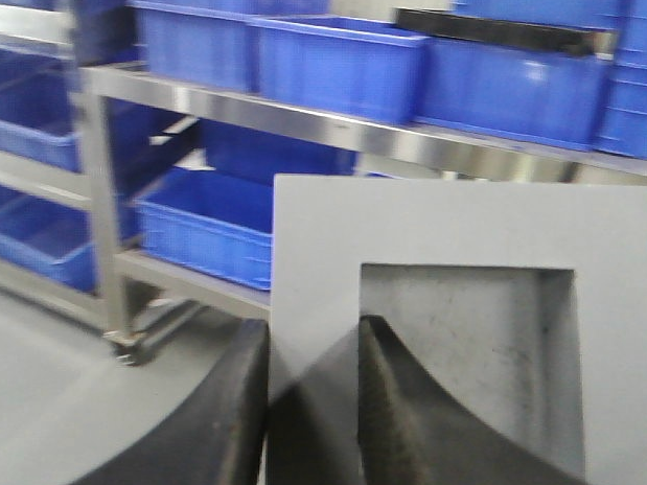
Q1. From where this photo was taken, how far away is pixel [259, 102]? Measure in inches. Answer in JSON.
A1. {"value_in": 41.3}

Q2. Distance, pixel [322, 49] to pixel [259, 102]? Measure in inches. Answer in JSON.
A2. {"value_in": 6.5}

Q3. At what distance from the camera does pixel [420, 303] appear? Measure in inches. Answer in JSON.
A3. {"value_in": 5.8}

